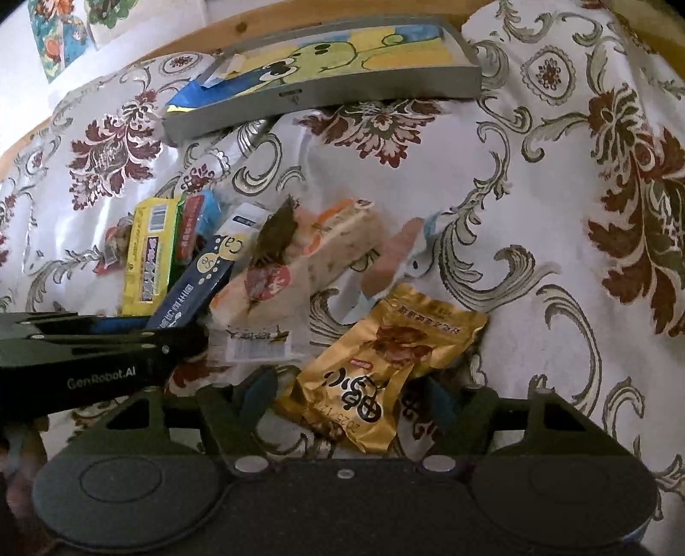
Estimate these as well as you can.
**Question:** checking depth order, the surface at [408, 185] or the surface at [600, 177] nearer the camera?
**Answer:** The surface at [600, 177].

**Question:** checking depth order, the surface at [102, 281] or the surface at [318, 303] nearer the camera?
**Answer:** The surface at [318, 303].

**Question:** checking depth order, the surface at [426, 113] or the surface at [266, 72] nearer the camera?
**Answer:** The surface at [426, 113].

**Question:** Along the viewing direction, how far away is the surface at [548, 230]?
**Answer:** 17.5 cm.

**Question:** What is the true 3D distance from the surface at [548, 230] to the surface at [408, 185]?
**Answer:** 11.1 cm.

